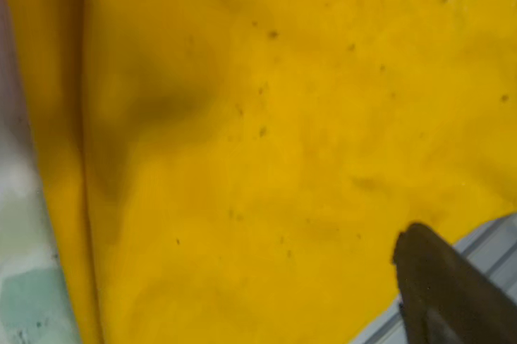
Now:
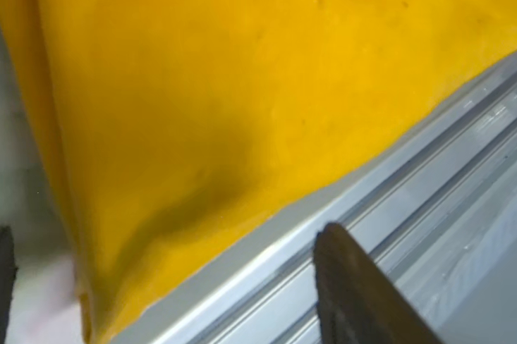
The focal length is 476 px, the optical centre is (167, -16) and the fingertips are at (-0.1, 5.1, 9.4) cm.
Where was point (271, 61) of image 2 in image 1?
[253, 301]
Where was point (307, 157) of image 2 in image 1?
out of view
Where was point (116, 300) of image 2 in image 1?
out of view
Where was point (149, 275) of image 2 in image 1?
out of view
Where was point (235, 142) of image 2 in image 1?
out of view
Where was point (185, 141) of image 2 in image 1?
out of view
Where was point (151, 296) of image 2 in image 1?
out of view
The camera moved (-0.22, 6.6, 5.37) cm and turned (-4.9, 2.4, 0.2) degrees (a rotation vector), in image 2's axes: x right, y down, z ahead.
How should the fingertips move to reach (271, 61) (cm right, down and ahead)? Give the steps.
Same point in image 1: (253, 301)
Lens distortion: small, but non-square pixels can throw off triangulation
Depth by eye: about 10.6 cm
Right of the camera = (x - centre x) * depth / focal length = (271 - 167) * 10.6 / 476 = 2.3 cm
Down from the camera = (y - centre y) * depth / focal length = (61 - (-16)) * 10.6 / 476 = 1.7 cm
Offset = (right, down, depth) - fingertips = (2.3, 1.7, 10.6) - (-0.1, 5.1, 9.4) = (2.4, -3.4, 1.2) cm
Between the fingers? no
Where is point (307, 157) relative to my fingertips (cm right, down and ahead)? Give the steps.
Same point in image 1: out of view, so can't triangulate
Depth by eye: about 11.8 cm
Right of the camera: about 3.5 cm
Down from the camera: about 4.0 cm
Offset = (right, down, depth) - fingertips = (3.5, 4.0, 11.8) - (-0.1, 5.1, 9.4) = (3.6, -1.1, 2.4) cm
Between the fingers? no
